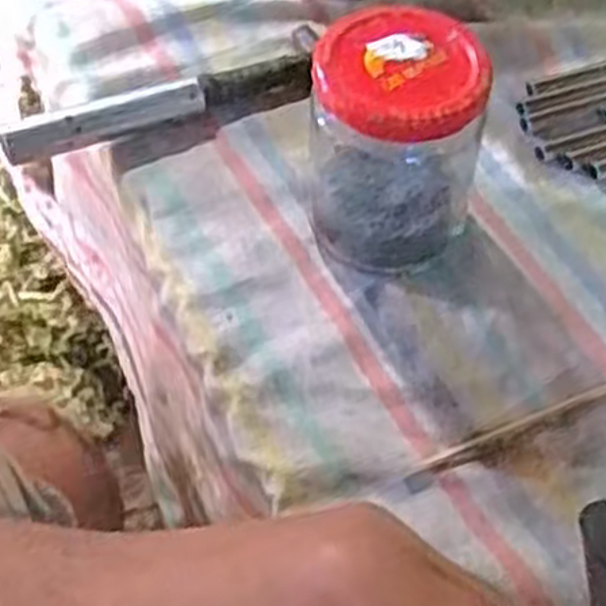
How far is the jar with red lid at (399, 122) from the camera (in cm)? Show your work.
Endpoints: (396, 5), (396, 272)
Real span ~ 10.6 cm
Span in pixels = 272 - 5 = 267 px
Focal length ~ 1030 px
Distance from the camera = focal length * real span / span in pixels = 1030 * 10.6 / 267 = 40.9 cm
